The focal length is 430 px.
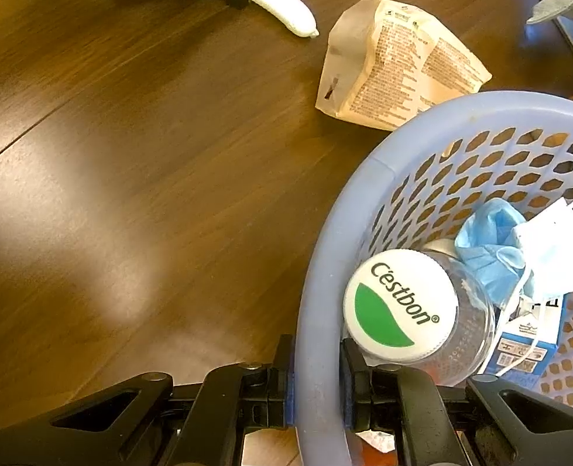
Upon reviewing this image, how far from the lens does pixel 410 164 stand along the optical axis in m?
0.124

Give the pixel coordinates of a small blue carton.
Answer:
(525, 338)

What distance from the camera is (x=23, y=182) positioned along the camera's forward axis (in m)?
0.222

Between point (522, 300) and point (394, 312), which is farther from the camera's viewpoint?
point (522, 300)

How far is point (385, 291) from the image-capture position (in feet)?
0.304

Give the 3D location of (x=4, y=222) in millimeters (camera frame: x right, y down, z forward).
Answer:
(-161, -7, 213)

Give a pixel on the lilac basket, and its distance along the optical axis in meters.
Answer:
[365,188], 0.117 meters

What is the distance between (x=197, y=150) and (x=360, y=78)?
0.115m

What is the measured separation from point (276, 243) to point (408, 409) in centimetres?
21.7

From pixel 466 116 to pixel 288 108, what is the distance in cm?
19.1

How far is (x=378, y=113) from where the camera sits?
28.3cm

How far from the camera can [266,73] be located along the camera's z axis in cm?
30.8

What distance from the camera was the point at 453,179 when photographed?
0.541 feet

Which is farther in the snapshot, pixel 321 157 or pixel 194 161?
pixel 321 157

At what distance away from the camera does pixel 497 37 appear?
48.0 cm

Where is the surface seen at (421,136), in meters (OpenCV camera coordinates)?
(0.041, -0.030, 0.129)

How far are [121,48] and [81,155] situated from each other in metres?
0.081

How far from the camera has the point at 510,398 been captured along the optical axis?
7.2 centimetres

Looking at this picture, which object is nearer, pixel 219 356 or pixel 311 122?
pixel 219 356
